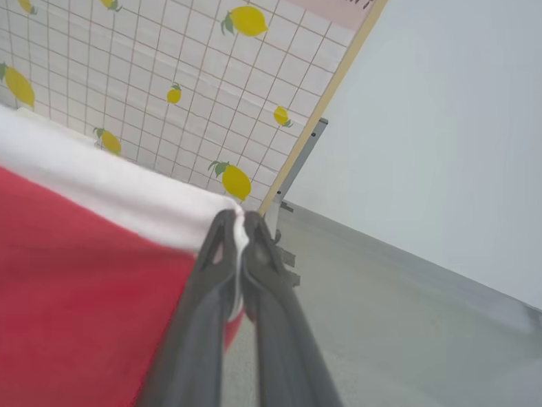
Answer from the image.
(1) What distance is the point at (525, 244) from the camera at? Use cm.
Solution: approximately 101.4 cm
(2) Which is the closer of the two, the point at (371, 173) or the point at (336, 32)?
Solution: the point at (336, 32)
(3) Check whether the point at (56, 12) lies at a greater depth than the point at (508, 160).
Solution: no
